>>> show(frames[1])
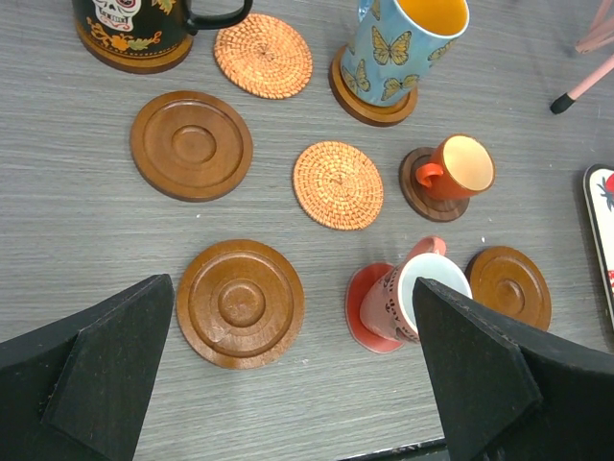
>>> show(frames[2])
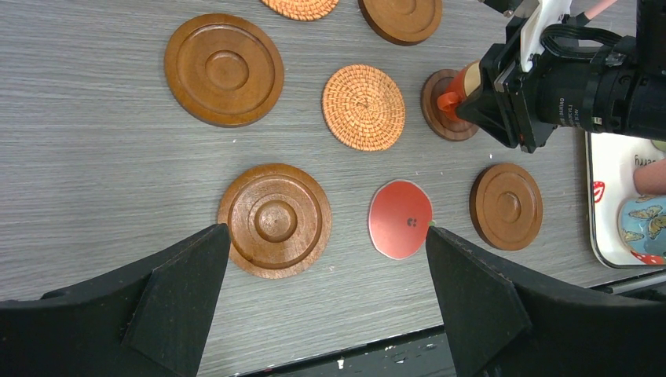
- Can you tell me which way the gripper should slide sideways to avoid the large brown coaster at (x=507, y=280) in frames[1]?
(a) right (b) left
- b
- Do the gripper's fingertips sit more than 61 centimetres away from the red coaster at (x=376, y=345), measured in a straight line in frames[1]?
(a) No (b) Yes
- a
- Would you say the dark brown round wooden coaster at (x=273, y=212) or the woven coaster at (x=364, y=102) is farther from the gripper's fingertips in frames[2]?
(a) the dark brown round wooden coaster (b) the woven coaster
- b
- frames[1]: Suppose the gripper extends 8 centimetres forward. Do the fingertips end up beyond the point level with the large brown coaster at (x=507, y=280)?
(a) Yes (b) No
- b
